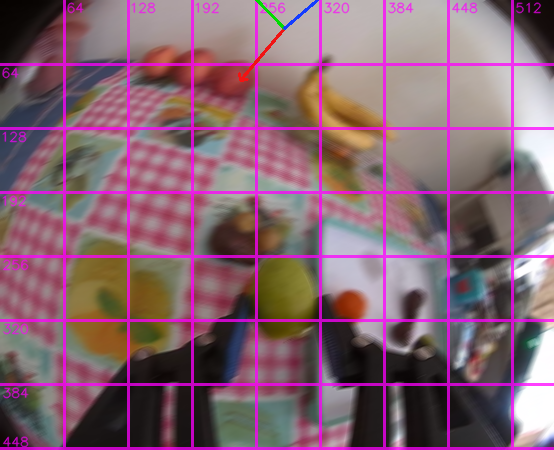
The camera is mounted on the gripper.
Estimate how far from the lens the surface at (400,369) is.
0.062 m
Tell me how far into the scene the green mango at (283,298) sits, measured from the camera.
0.106 m
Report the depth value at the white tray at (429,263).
0.350 m
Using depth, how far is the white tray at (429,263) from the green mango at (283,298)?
0.385 m
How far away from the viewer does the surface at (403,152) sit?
0.468 m
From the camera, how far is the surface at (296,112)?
0.277 m
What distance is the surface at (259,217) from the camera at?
0.239 m
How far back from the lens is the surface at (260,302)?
0.109 m
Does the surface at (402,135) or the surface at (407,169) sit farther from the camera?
The surface at (407,169)
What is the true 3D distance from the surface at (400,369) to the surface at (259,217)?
0.206 m
